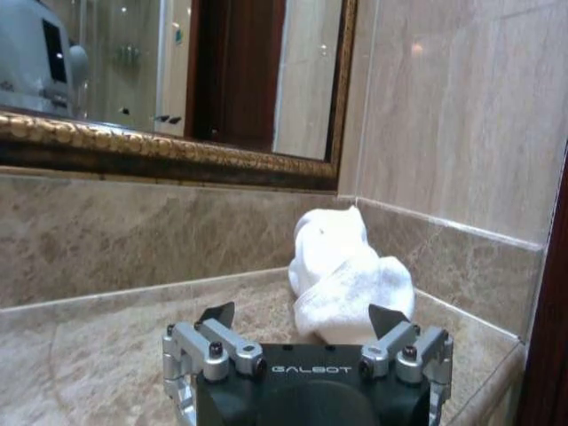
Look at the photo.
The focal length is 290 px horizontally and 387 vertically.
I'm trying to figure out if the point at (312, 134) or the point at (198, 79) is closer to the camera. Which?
the point at (312, 134)

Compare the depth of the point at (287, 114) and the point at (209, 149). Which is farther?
the point at (287, 114)

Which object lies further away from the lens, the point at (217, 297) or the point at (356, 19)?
the point at (356, 19)

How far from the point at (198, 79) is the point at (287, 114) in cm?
approx. 71.8 cm

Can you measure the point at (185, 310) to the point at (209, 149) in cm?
approx. 17.3 cm

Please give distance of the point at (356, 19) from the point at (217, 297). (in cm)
approx. 50.6 cm

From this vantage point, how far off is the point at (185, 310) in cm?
approx. 36.1 cm

